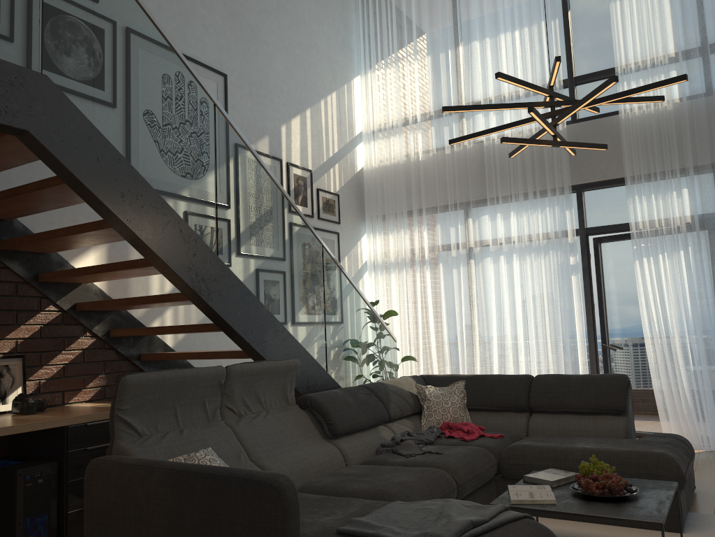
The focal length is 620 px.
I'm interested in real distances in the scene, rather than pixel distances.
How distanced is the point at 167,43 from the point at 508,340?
438 cm

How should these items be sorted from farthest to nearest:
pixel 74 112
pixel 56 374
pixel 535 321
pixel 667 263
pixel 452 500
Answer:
pixel 535 321 → pixel 667 263 → pixel 56 374 → pixel 74 112 → pixel 452 500

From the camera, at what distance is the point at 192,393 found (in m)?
3.02

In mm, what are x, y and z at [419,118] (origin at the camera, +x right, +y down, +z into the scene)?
(679, -1646, 6806)

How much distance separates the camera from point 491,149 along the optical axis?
21.1 feet

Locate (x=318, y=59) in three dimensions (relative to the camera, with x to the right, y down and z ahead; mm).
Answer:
(-421, -2273, 6731)

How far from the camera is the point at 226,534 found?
2.13m

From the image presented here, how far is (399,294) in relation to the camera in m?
6.86

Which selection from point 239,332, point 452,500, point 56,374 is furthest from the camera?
point 56,374

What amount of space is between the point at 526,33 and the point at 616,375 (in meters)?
3.81

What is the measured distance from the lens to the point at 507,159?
6354 millimetres

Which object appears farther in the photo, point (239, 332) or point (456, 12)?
point (456, 12)

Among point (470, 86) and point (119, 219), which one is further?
point (470, 86)

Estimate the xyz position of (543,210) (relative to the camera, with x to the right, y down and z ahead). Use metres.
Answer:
(1.85, -0.58, 6.15)

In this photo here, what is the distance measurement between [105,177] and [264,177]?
1224 mm

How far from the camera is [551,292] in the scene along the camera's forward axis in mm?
6095

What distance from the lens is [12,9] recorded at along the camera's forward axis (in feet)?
8.48

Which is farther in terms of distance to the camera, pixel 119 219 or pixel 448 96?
pixel 448 96

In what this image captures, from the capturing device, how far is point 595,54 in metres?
6.22

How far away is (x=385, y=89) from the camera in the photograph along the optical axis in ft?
23.3

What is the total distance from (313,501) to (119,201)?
1631mm

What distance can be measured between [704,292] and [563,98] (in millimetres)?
3110

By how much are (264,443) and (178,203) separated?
52.9 inches
